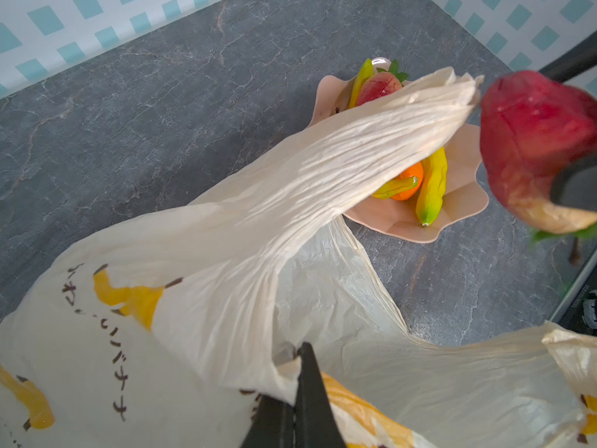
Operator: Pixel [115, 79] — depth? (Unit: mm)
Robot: Somewhere near 375 mm.
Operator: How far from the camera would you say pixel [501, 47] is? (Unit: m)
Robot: It's about 0.521 m away.
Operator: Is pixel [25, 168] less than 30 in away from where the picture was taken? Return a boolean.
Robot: true
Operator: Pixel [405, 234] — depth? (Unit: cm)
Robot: Around 29.8 cm.
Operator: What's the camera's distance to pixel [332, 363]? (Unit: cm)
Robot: It's 26.9 cm away.
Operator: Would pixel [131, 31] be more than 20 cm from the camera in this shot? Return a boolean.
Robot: true
